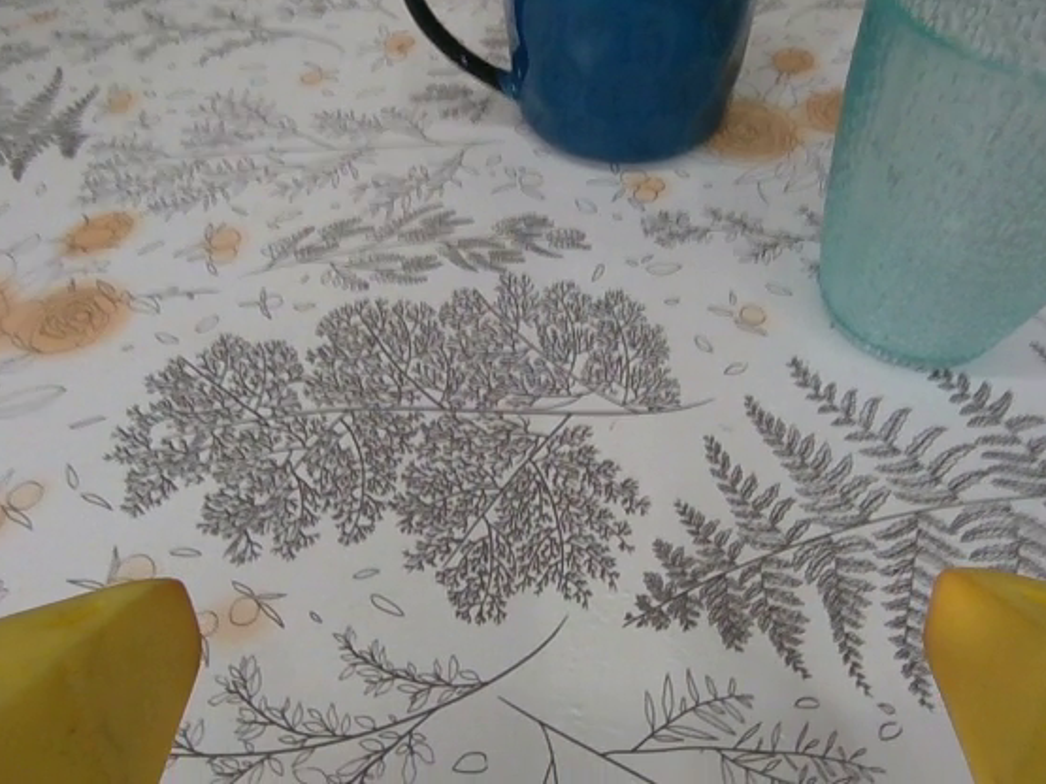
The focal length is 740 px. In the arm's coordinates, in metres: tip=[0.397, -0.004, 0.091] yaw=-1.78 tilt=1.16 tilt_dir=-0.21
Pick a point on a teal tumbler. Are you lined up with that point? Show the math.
Teal tumbler: pixel (992, 144)
Where the gripper would land, going straight down: (569, 748)
Gap right in the picture ≈ 0.089 m
Gap up in the picture ≈ 0.090 m
Picture right, in the arm's axes = (cos(yaw), sin(yaw)) = (cos(-1.78), sin(-1.78)) = (-0.208, -0.978)
Picture up, in the arm's axes = (-sin(yaw), cos(yaw)) = (0.978, -0.208)
Move = gap right · picture right + gap up · picture up = 0.089 · (-0.208, -0.978) + 0.090 · (0.978, -0.208) = (0.070, -0.106) m
New position = tip + move = (0.397, -0.004) + (0.070, -0.106) = (0.467, -0.110) m
Length of the move = √(0.070² + (-0.106)²) = 0.127 m
Lined up (within 0.02 m)? 0.127 ≥ 0.02, so no
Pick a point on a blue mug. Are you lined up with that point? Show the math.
Blue mug: pixel (636, 12)
Where the gripper would land, going straight down: (569, 748)
Gap right in the picture ≈ 0.026 m
Gap up in the picture ≈ 0.179 m
Picture right, in the arm's axes = (cos(yaw), sin(yaw)) = (cos(-1.78), sin(-1.78)) = (-0.208, -0.978)
Picture up, in the arm's axes = (-sin(yaw), cos(yaw)) = (0.978, -0.208)
Move = gap right · picture right + gap up · picture up = 0.026 · (-0.208, -0.978) + 0.179 · (0.978, -0.208) = (0.170, -0.063) m
New position = tip + move = (0.397, -0.004) + (0.170, -0.063) = (0.567, -0.067) m
Length of the move = √(0.170² + (-0.063)²) = 0.181 m
Lined up (within 0.02 m)? 0.181 ≥ 0.02, so no
